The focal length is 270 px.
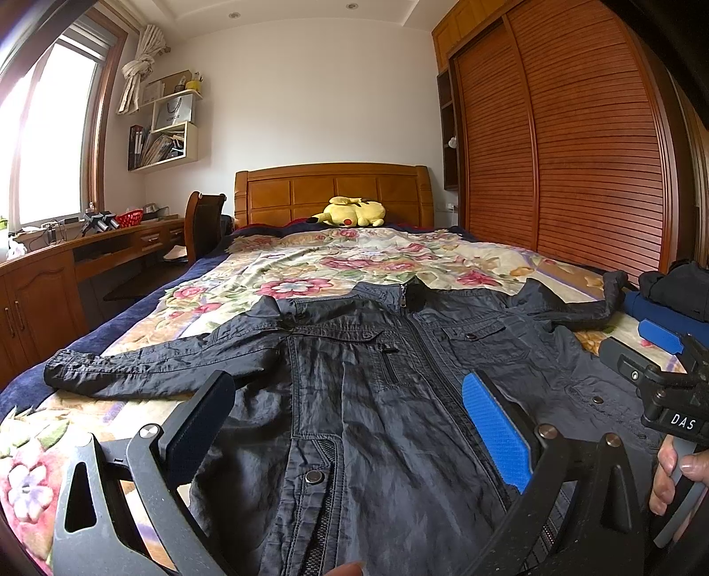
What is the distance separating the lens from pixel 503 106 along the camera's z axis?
960mm

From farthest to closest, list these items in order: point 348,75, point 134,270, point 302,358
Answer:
point 348,75
point 134,270
point 302,358

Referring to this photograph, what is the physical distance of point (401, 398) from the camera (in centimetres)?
26.5

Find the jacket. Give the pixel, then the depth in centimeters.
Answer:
[376, 398], 27.0 centimeters

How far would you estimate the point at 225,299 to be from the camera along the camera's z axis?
0.63m

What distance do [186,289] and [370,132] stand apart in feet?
5.51

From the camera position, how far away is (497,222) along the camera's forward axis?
4.173ft

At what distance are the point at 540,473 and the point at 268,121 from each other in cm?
212.8

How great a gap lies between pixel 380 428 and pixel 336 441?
4.1 cm

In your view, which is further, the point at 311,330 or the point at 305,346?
the point at 311,330

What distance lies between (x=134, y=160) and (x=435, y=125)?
7.421 ft

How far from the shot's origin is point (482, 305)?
1.613ft

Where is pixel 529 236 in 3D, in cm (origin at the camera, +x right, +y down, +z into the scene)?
(82.3, -28.9, 102.9)

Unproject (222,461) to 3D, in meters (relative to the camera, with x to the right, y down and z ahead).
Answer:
(-0.107, 0.138, 0.189)

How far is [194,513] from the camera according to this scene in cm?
13.0

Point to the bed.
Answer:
[310, 262]

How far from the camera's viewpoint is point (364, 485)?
0.16m

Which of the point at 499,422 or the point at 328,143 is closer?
the point at 499,422

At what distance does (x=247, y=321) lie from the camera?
0.40m
